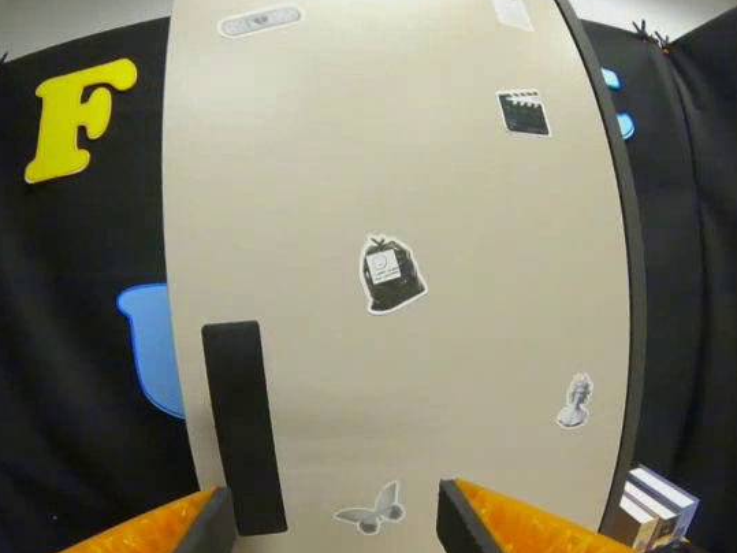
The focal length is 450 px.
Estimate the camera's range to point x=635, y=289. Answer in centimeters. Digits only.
31.8
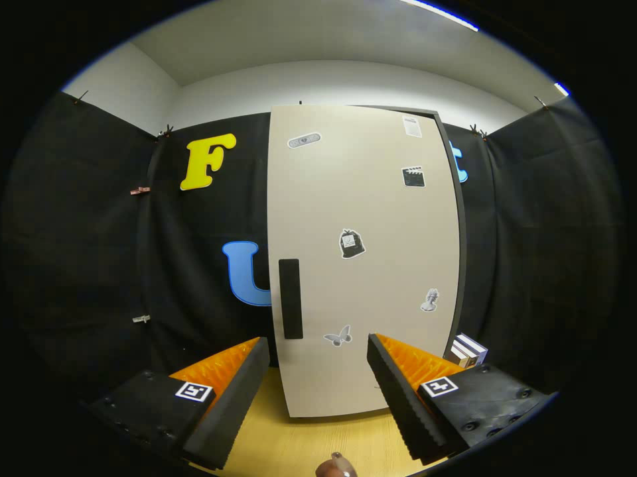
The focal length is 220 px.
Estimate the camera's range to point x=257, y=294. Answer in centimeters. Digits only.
77.9
